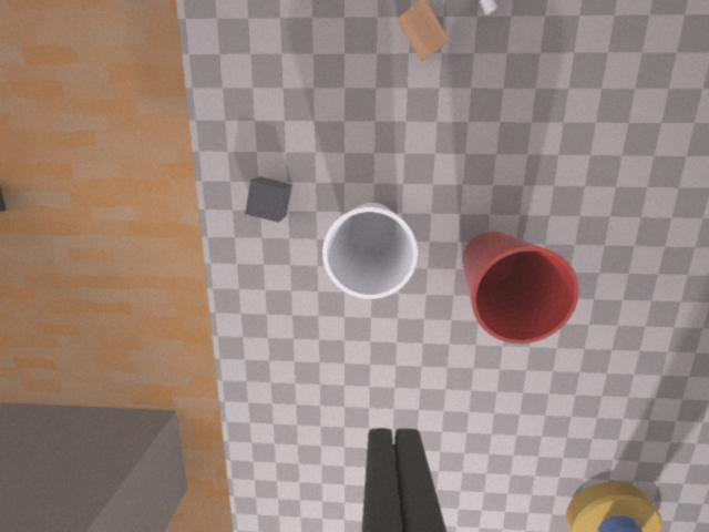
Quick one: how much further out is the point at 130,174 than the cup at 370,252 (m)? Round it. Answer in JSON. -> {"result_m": 0.83}
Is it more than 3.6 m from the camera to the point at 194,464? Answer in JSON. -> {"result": false}
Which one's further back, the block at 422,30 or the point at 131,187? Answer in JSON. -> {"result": "point at 131,187"}
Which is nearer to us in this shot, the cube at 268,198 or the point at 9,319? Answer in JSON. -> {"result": "cube at 268,198"}
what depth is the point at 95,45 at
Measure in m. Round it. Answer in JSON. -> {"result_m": 1.11}
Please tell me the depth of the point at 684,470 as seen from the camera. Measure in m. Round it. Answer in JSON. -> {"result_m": 0.43}
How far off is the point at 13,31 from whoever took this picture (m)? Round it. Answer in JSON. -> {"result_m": 1.11}
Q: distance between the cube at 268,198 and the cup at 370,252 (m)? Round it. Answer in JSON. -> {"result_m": 0.10}
